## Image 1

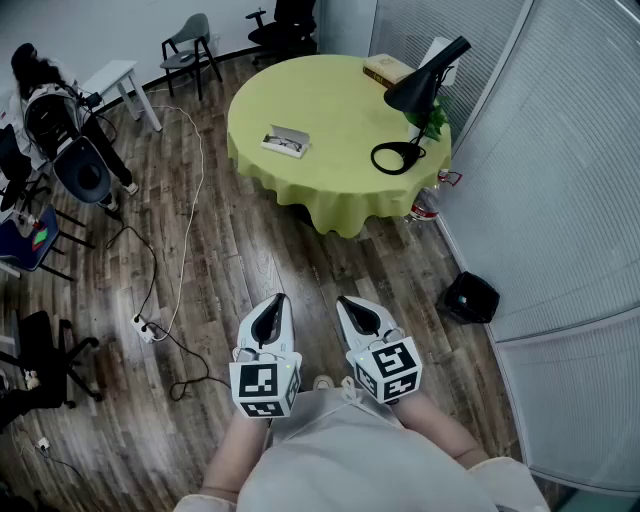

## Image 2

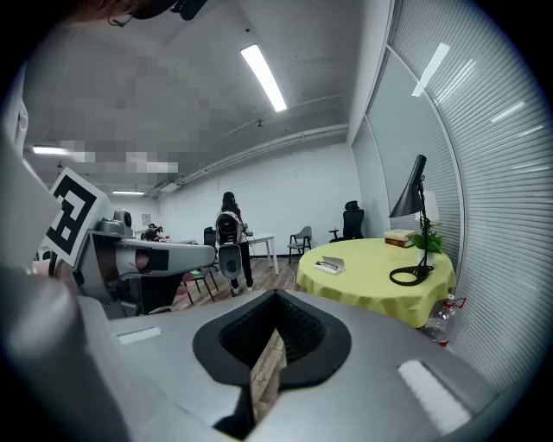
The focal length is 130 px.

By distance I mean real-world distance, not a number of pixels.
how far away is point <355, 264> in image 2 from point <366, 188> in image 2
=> It comes to 2.08 m.
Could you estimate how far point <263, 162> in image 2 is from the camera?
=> Somewhere near 3.39 m.
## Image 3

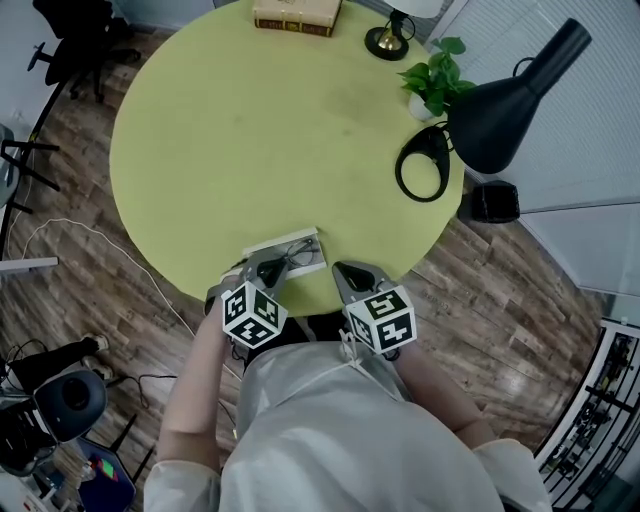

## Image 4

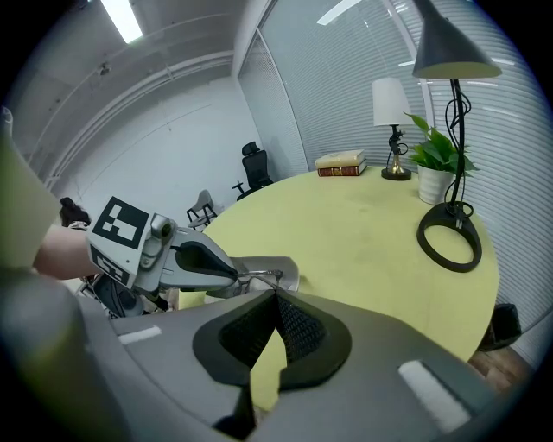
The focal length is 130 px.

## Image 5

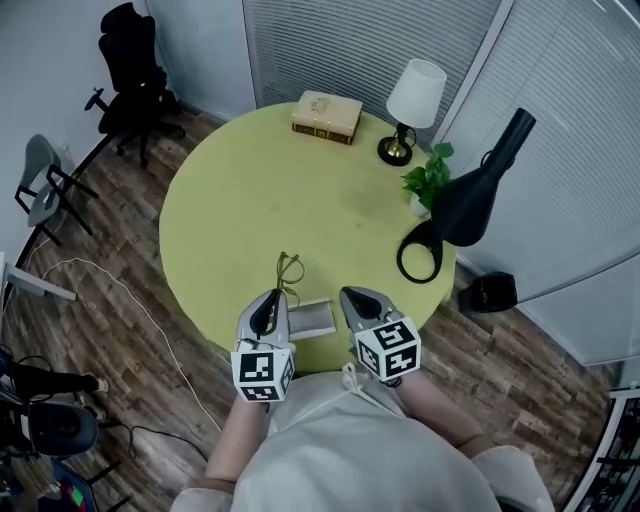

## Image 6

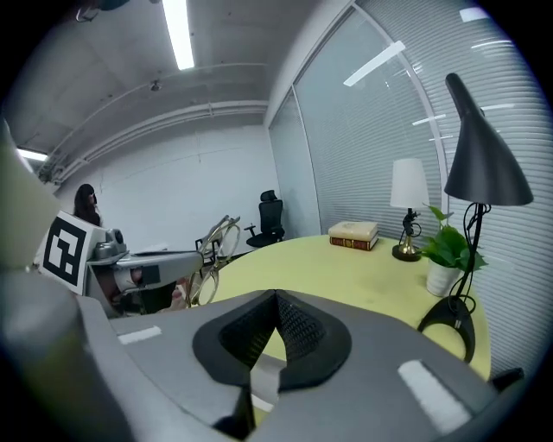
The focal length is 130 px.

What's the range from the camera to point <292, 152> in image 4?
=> Somewhere near 1.45 m.
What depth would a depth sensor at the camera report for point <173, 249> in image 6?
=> It's roughly 2.09 m from the lens.
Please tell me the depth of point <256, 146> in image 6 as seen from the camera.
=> I'd estimate 2.34 m.
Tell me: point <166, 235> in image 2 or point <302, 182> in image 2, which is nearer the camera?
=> The nearer one is point <302, 182> in image 2.
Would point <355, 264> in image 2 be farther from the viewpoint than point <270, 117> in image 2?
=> no
